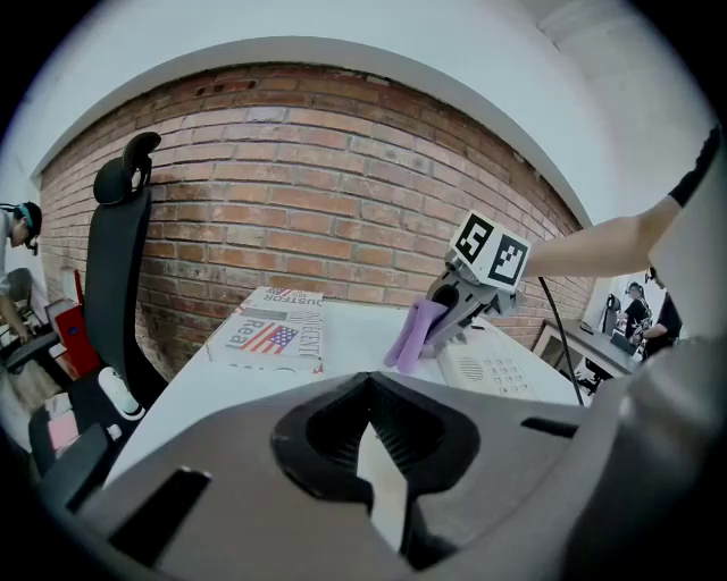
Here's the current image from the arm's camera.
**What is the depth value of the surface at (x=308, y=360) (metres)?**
About 0.223 metres.

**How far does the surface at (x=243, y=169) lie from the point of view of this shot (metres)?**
About 0.346 metres.

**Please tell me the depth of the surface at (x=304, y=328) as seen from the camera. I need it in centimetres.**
About 28.1 centimetres.

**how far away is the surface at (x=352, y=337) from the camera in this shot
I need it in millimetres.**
About 350 millimetres.

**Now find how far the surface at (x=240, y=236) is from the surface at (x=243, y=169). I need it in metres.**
About 0.185 metres.

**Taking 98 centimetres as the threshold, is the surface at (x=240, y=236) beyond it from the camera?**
No.

